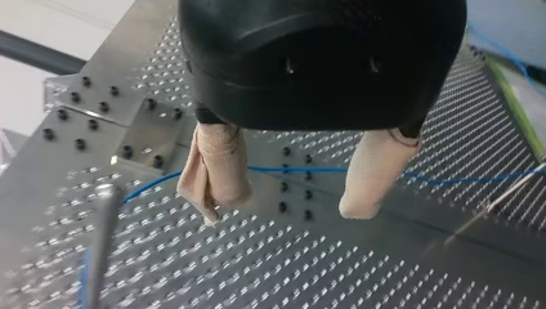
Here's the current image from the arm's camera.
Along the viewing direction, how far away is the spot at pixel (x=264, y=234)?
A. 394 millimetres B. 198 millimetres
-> A.
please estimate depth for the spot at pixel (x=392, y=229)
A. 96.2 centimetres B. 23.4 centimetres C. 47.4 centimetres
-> C.
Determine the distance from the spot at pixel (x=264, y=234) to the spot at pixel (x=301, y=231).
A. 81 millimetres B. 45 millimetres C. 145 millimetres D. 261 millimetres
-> B.
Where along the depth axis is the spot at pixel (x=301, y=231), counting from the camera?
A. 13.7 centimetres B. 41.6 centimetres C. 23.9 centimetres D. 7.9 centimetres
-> B.
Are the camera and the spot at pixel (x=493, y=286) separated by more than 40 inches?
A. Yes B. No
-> B.
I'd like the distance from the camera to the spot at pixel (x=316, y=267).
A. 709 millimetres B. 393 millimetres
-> B.
